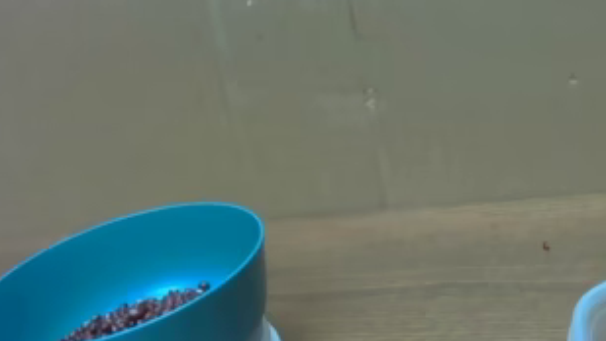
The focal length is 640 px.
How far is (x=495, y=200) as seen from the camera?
60.7cm

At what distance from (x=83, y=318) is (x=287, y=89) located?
293mm

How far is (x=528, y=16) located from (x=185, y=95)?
347 millimetres

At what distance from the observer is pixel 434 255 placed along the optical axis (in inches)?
21.01

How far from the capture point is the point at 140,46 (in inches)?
26.87

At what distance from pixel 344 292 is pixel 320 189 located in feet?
0.58

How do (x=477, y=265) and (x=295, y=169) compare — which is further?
(x=295, y=169)

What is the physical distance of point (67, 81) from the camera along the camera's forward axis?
2.378 ft

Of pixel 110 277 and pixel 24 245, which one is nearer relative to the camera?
pixel 110 277

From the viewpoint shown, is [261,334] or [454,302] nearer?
[261,334]

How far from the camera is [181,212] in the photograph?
46.7cm

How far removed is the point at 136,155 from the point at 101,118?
0.170 feet

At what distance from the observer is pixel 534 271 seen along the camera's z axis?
1.542ft

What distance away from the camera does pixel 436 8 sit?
22.39 inches

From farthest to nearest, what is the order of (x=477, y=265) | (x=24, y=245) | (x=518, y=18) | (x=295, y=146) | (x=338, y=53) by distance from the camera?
1. (x=24, y=245)
2. (x=295, y=146)
3. (x=338, y=53)
4. (x=518, y=18)
5. (x=477, y=265)

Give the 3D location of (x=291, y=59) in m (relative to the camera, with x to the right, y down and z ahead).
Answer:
(-0.008, -0.105, 0.632)

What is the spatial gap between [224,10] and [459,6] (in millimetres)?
224

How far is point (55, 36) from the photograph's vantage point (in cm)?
71.1

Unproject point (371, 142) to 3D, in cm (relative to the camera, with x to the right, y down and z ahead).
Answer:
(6.9, -2.8, 63.2)

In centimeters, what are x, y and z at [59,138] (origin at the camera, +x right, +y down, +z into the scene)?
(-25.8, -3.3, 75.4)

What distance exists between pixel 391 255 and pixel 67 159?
0.40 m

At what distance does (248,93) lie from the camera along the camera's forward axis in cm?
66.0

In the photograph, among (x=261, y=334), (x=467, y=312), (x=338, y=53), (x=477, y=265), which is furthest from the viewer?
(x=338, y=53)
